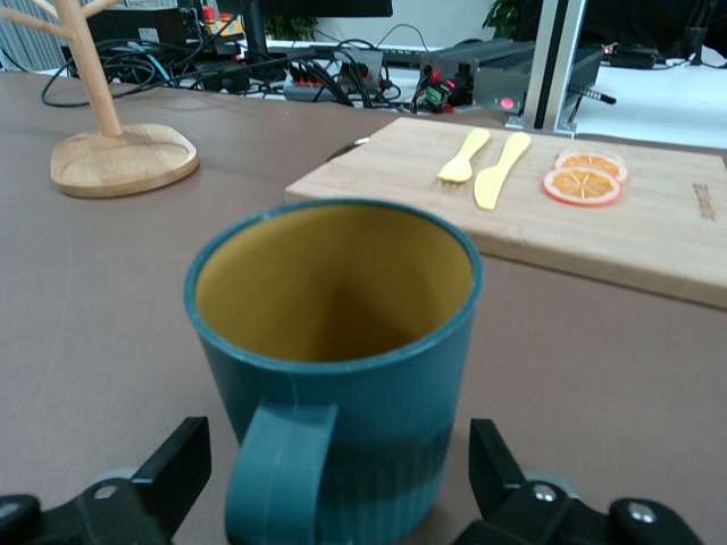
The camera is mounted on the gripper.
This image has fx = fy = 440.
The cup within 4 inches of the fingers' ends?
Answer:
yes
